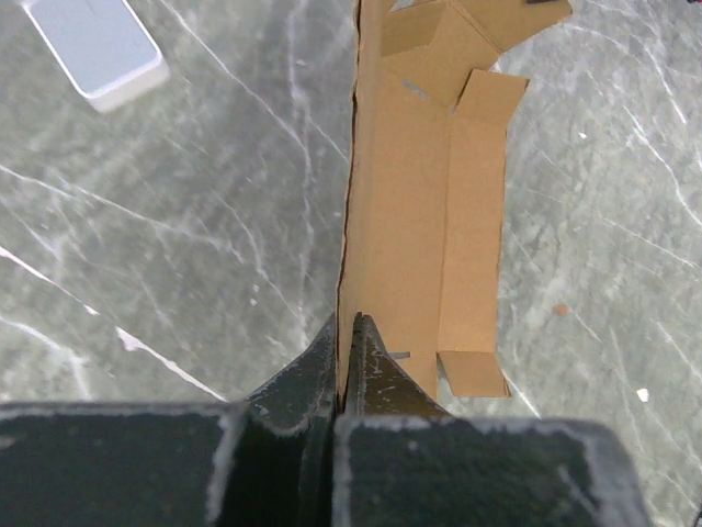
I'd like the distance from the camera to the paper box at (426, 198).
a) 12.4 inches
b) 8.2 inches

a) 12.4 inches

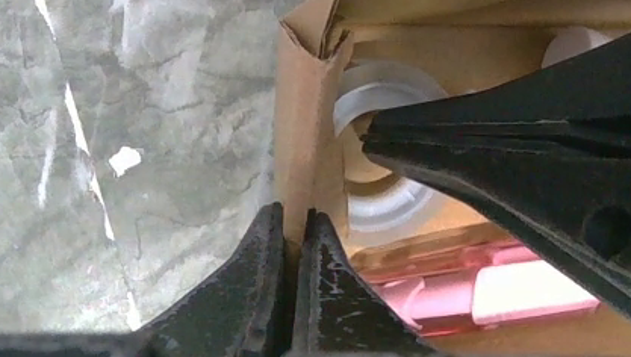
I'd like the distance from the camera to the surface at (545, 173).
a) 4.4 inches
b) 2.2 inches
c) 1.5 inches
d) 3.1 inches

a) 4.4 inches

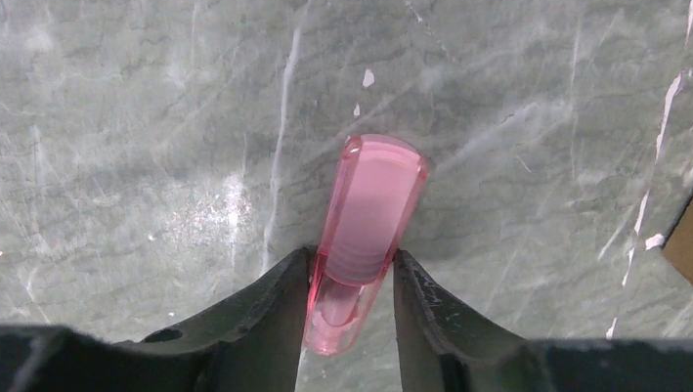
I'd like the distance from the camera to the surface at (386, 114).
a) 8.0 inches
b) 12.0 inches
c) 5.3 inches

c) 5.3 inches

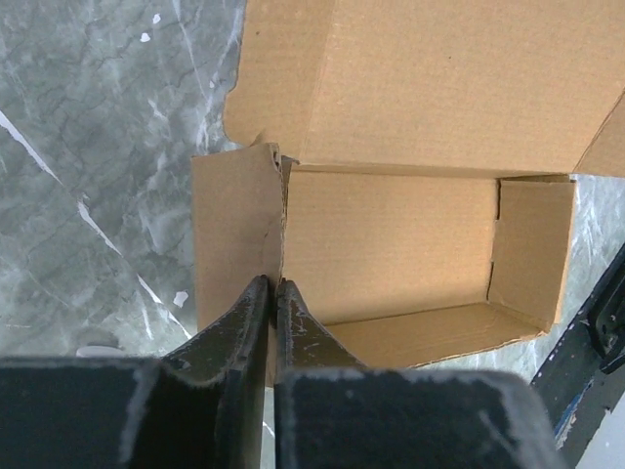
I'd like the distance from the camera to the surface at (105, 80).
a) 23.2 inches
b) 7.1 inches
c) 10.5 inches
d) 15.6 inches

b) 7.1 inches

